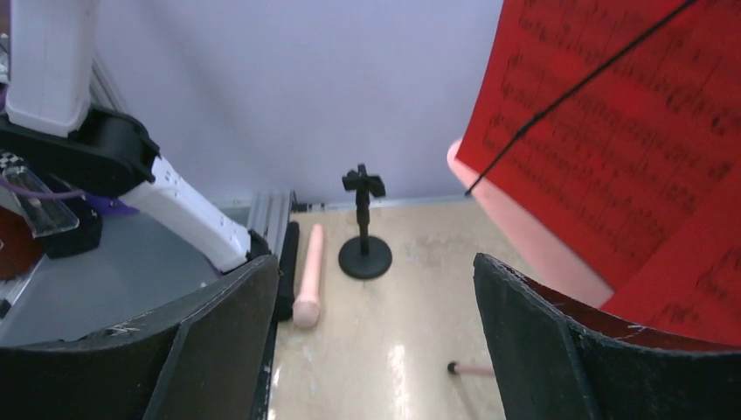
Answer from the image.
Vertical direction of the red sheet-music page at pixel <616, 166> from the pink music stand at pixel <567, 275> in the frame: up
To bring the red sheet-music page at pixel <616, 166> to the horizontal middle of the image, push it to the left.
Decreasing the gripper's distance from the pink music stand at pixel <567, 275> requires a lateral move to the right.
